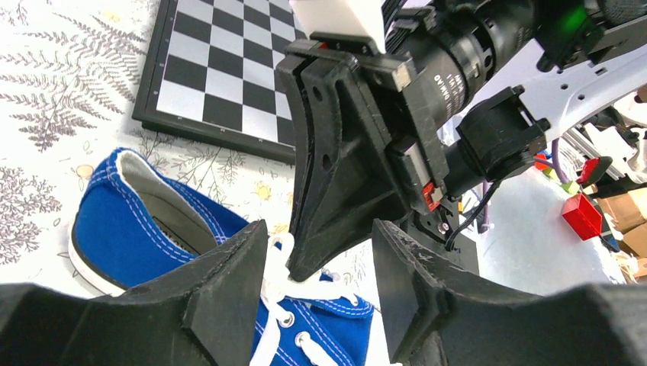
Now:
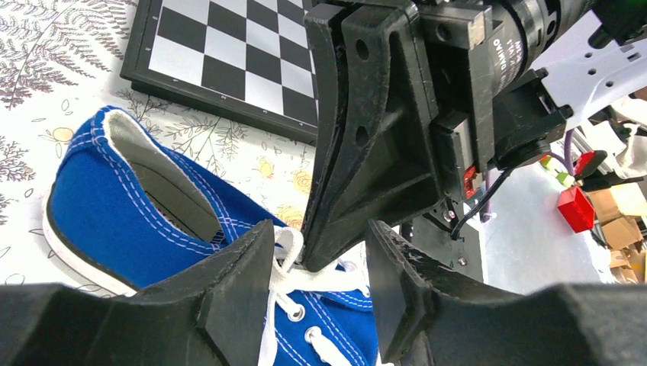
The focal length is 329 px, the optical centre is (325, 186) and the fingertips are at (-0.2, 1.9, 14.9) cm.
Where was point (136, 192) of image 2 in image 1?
[144, 217]
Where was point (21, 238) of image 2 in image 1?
[50, 260]
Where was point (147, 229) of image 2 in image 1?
[154, 249]
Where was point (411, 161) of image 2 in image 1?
[377, 180]
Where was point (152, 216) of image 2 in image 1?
[158, 237]
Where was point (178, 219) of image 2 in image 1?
[182, 239]
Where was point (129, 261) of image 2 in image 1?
[139, 277]
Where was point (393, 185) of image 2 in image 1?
[362, 202]
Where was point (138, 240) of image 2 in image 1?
[146, 258]
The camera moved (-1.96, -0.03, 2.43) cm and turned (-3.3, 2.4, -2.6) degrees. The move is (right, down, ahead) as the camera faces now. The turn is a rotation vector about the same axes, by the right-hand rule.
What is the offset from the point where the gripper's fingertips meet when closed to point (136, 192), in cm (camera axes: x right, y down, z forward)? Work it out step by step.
In image 1: (144, 217)
Lens distortion: small
Corrected for the turn = (144, 217) rotated by (3.3, -2.4, 2.6) degrees = (125, 190)
Shift in x = 125 - 136 = -11 px
Pixels from centre = 125 - 325 = -200 px
Depth = (focal length · move right - pixels from centre · move ahead) / shift = (329 · (-1.96) - (-200) · 2.43) / (-11) = (-644.84 - (-486)) / (-11) = -158.84 / (-11) = 14.4 cm
Right of the camera = (x - centre x) · depth / focal length = (136 - 325) · 14.4 / 329 = -8.3 cm
Down from the camera = (y - centre y) · depth / focal length = (192 - 186) · 14.4 / 329 = 0.3 cm
From the fingertips = (right, down, depth) - fingertips = (-8.3, 0.3, 14.4) - (-0.2, 1.9, 14.9) = (-8.1, -1.6, -0.5) cm
Between the fingers? no
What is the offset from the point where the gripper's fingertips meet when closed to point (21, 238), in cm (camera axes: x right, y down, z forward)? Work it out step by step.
In image 1: (50, 260)
Lens distortion: small
Corrected for the turn = (50, 260) rotated by (3.3, -2.4, 2.6) degrees = (26, 230)
Shift in y = 230 - 238 = -8 px, too small to triangulate
Depth by eye ≈ 16.2 cm
Right of the camera = (x - centre x) · depth / focal length = (21 - 325) · 16.2 / 329 = -15.0 cm
Down from the camera = (y - centre y) · depth / focal length = (238 - 186) · 16.2 / 329 = 2.6 cm
From the fingertips = (right, down, depth) - fingertips = (-15.0, 2.6, 16.2) - (-0.2, 1.9, 14.9) = (-14.8, 0.7, 1.3) cm
Between the fingers? no
